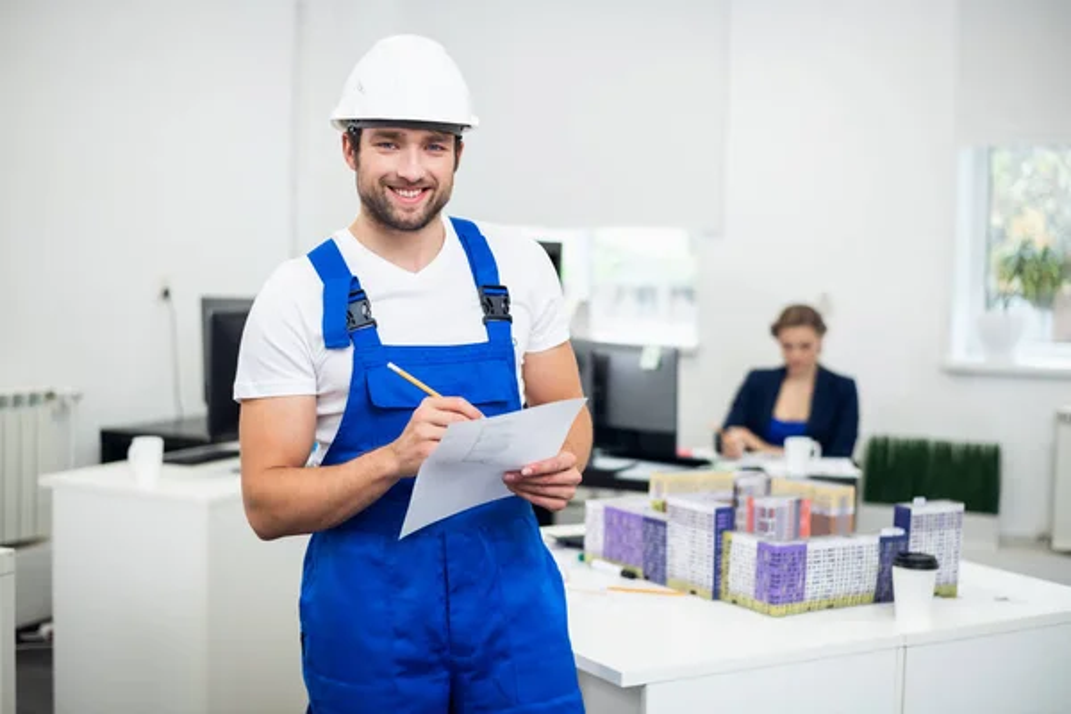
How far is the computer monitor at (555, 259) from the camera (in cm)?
416.8
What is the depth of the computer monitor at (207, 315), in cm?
376.8
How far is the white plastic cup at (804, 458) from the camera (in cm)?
416.0
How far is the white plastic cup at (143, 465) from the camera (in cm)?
347.9
